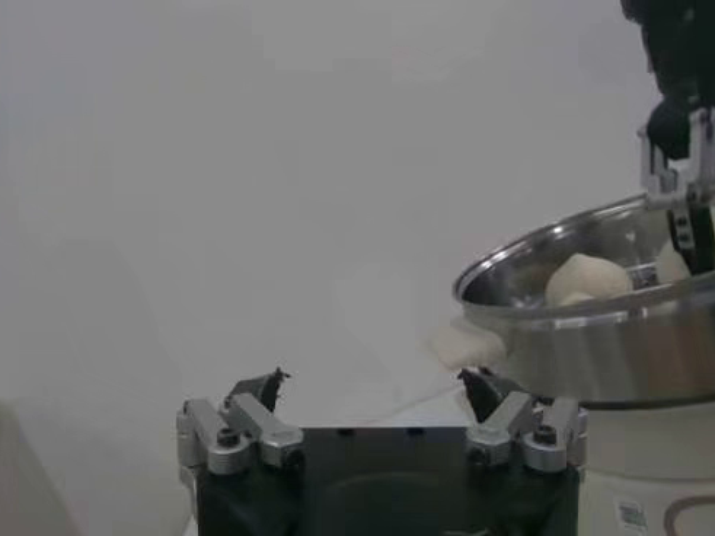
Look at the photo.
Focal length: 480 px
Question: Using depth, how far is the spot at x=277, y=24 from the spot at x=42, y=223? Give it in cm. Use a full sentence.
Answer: The estimated distance from the spot at x=42, y=223 to the spot at x=277, y=24 is 42.3 cm.

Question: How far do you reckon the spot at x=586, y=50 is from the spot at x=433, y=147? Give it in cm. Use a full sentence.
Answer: The estimated distance from the spot at x=433, y=147 to the spot at x=586, y=50 is 26.2 cm.

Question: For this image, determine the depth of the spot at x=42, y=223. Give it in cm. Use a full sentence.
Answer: As far as I can tell, the spot at x=42, y=223 is 64.8 cm from the camera.

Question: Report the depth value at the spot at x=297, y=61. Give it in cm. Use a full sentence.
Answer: From the viewpoint of this photo, the spot at x=297, y=61 is 65.6 cm away.

